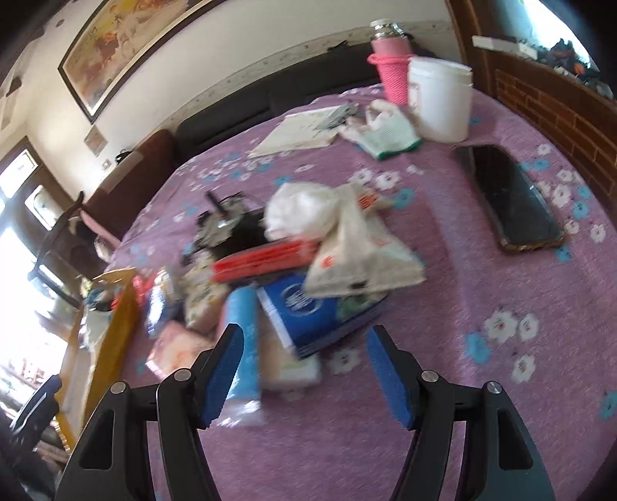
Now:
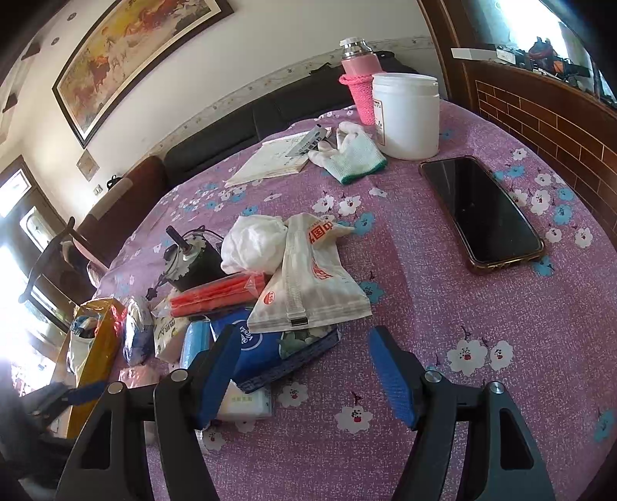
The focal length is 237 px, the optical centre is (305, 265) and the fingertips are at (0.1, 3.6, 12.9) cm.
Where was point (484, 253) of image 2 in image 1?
[514, 236]
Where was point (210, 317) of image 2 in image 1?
[259, 282]
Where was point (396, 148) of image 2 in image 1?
[429, 130]
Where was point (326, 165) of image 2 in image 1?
[361, 141]
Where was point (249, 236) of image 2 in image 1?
[300, 202]
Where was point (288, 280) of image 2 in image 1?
[349, 245]
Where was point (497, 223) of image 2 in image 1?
[524, 210]
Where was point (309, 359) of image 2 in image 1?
[362, 324]
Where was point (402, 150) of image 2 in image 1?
[435, 132]
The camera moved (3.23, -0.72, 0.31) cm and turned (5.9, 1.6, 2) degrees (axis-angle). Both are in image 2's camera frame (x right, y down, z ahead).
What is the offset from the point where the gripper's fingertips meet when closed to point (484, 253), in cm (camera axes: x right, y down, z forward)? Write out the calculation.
Match in image 1: (514, 236)
Lens distortion: too large to triangulate
Depth ≈ 13.8 cm
Right of the camera ≈ 13.2 cm
Down from the camera ≈ -0.9 cm
From the fingertips = (right, down, depth) - fingertips = (13.2, -0.9, 13.8) - (0.1, 3.6, 12.9) = (13.1, -4.5, 0.9) cm
If I closed now, would that point be between the fingertips? no
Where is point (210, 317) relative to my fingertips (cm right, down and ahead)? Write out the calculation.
Match in image 1: (259, 282)
Lens distortion: too large to triangulate
Depth ≈ 16.3 cm
Right of the camera ≈ -7.0 cm
Down from the camera ≈ 3.9 cm
From the fingertips = (right, down, depth) - fingertips = (-7.0, 3.9, 16.3) - (0.1, 3.6, 12.9) = (-7.1, 0.3, 3.4) cm
If I closed now, would that point be between the fingertips? no
